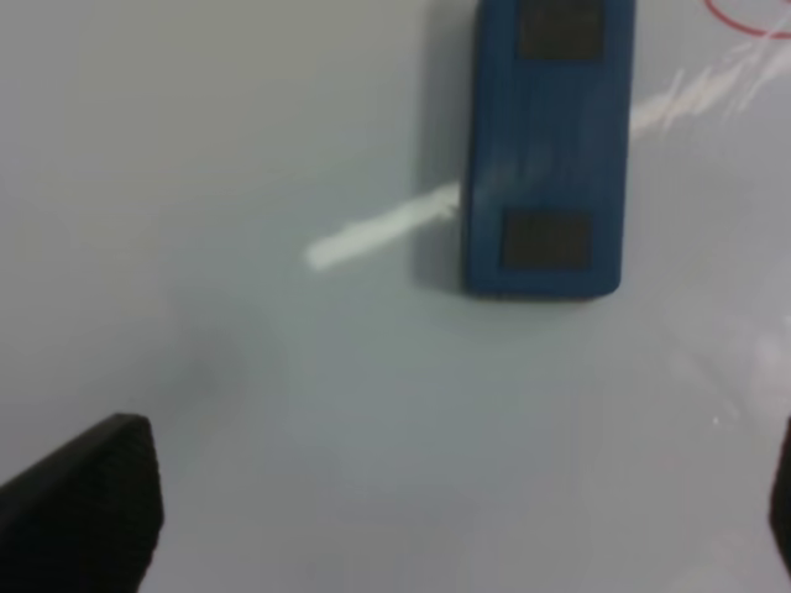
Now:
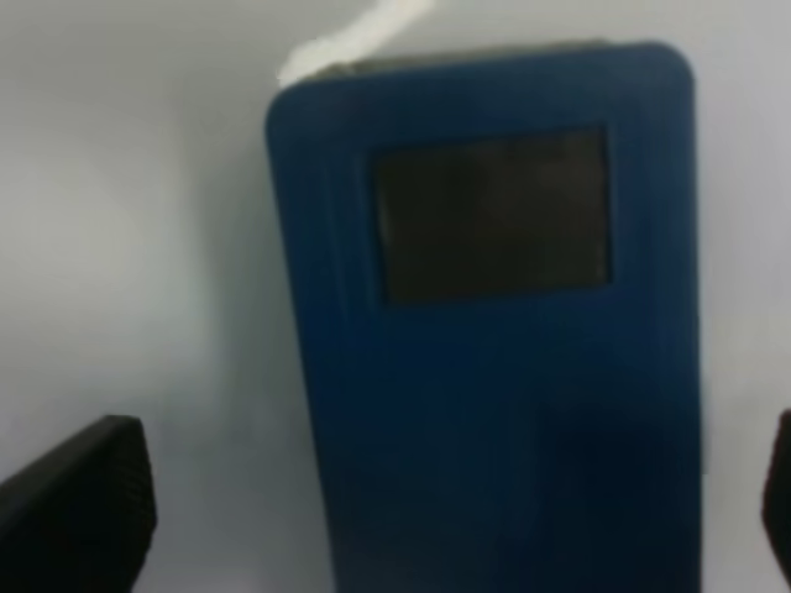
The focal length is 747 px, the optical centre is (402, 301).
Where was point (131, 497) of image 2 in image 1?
on the gripper
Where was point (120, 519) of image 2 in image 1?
on the gripper
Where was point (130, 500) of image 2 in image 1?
on the gripper
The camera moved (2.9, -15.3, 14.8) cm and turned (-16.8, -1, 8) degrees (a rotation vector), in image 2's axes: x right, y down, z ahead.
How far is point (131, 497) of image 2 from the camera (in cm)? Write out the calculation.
Same point in image 1: it moves with the camera, so can't triangulate
Depth: about 11.8 cm
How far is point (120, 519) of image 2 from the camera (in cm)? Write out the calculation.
Same point in image 1: it moves with the camera, so can't triangulate
Depth: about 11.4 cm
